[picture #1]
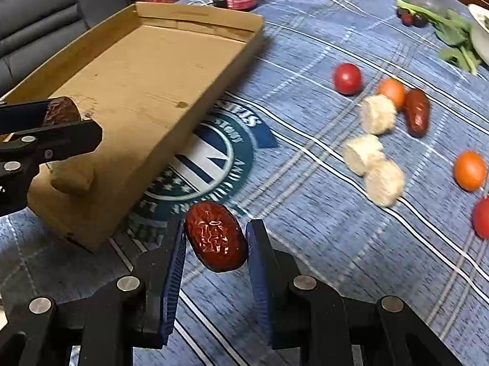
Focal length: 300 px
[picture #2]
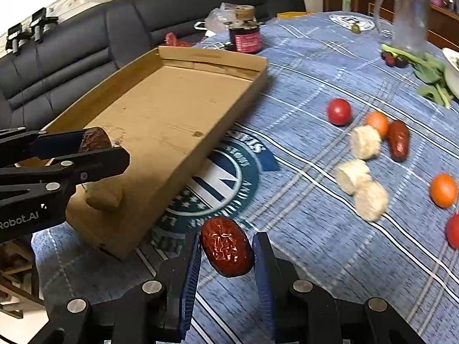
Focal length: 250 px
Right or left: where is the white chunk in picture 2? right
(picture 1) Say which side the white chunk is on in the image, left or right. right
